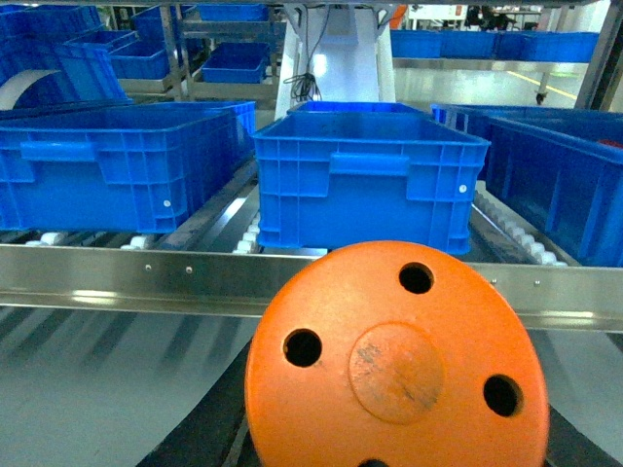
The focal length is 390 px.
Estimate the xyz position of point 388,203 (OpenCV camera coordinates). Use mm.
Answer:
(97, -53, 541)

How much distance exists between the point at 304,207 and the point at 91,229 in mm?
347

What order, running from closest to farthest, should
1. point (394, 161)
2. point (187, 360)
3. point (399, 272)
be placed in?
point (399, 272), point (394, 161), point (187, 360)

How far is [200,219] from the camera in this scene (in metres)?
0.638

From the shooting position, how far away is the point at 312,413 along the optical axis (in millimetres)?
69

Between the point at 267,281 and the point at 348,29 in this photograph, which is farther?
the point at 348,29

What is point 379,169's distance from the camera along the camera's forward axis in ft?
1.658

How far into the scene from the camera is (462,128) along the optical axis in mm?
980

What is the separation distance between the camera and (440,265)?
7.9 cm

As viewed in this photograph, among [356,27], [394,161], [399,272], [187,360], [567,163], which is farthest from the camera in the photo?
[356,27]

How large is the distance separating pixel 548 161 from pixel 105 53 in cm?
125.6

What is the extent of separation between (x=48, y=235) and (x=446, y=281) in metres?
0.707

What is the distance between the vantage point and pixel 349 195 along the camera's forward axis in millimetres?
537

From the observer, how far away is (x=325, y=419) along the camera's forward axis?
69 millimetres

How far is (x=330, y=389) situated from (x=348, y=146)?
46.1 cm

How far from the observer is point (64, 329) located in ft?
3.130

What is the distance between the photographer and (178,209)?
0.623 metres

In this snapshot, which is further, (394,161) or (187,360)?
(187,360)

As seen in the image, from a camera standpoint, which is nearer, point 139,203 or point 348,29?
point 139,203

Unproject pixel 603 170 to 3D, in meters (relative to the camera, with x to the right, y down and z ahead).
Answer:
(0.369, -0.093, 0.504)

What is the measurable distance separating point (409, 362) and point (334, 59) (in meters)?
1.634

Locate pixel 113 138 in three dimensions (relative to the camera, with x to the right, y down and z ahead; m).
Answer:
(-0.291, -0.148, 0.553)

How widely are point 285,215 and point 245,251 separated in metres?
0.091
